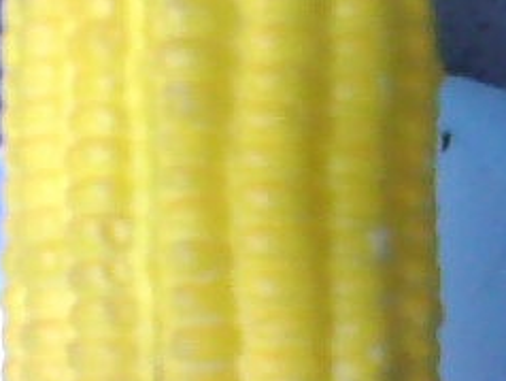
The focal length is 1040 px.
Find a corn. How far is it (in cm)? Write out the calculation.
Location: (224, 73)
Edges: (5, 286), (436, 286)
Size in the image = 436 − 5 = 431 px
Real size ≈ 4.3 cm
Depth = focal length × real size ÷ size in the image = 1040 × 4.3 ÷ 431 = 10.4 cm
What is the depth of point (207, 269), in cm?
9.6
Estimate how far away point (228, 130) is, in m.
0.097
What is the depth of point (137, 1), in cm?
10.0
